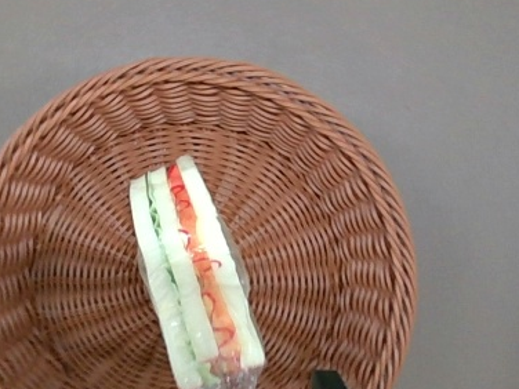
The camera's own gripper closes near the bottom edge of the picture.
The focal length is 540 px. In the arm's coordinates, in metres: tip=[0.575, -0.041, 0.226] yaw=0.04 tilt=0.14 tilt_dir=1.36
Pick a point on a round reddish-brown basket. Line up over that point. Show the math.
Round reddish-brown basket: at (57, 316)
Where the gripper would land: (165, 297)
Error right in the image ≈ -0.079 m
Error up in the image ≈ -0.030 m
Image right, in the arm's axes = (cos(yaw), sin(yaw)) = (cos(0.04), sin(0.04)) = (0.999, 0.040)
Image up, in the arm's axes = (-sin(yaw), cos(yaw)) = (-0.040, 0.999)
Move = error right × image right + error up × image up = -0.079 × (0.999, 0.040) + (-0.030) × (-0.040, 0.999) = (-0.078, -0.033) m
New position = tip + move = (0.575, -0.041) + (-0.078, -0.033) = (0.497, -0.074) m
Length of the move = √((-0.078)² + (-0.033)²) = 0.085 m
Lined up already (within 0.02 m)? 0.085 ≥ 0.02, so no
